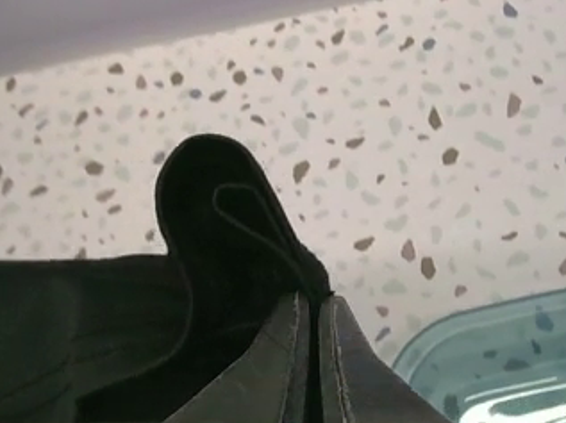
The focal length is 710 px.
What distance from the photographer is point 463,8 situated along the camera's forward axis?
0.716 m

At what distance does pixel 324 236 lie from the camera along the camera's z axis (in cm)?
63.2

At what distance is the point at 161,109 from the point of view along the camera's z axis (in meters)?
0.745

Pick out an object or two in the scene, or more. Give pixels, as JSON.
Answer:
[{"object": "shirt", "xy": [229, 218]}]

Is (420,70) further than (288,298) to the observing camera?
Yes

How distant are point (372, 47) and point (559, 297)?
318mm

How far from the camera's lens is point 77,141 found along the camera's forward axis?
0.751 metres

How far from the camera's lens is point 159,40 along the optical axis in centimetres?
79.2

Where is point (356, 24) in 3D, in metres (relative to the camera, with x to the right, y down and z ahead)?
(0.077, -0.196, 0.738)

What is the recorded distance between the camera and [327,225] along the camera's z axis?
0.636 m

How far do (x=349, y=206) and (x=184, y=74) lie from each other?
0.815ft

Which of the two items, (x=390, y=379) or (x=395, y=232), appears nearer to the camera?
(x=390, y=379)

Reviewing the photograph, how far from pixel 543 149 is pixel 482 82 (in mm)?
92

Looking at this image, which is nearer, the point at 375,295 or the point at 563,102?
the point at 375,295

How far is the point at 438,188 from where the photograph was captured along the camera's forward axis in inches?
24.73

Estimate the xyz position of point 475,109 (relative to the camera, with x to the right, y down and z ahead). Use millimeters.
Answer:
(182, -96, 657)

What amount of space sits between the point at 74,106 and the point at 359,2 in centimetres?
32.7

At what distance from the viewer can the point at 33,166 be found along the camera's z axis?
0.748m
